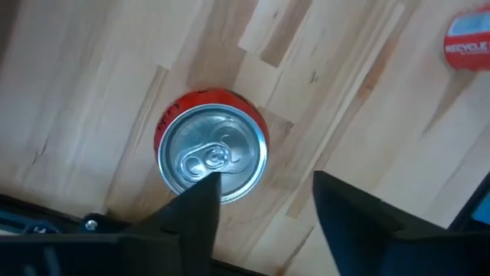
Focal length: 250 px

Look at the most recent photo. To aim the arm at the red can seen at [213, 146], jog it 2.7 centimeters left and 1.1 centimeters up.
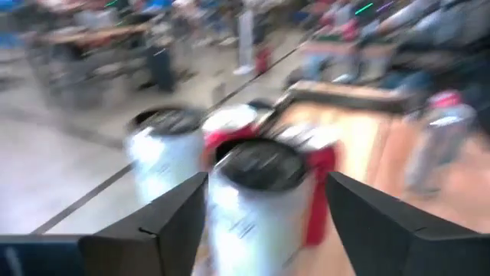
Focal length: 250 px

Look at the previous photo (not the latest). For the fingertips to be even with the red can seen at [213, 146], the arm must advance 1.8 centimeters.
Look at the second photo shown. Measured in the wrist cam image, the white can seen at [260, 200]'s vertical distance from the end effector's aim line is 1.5 centimeters down.
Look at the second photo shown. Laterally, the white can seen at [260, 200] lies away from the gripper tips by 0.3 centimeters left.
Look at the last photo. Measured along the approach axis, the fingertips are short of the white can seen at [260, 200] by 0.9 centimeters.
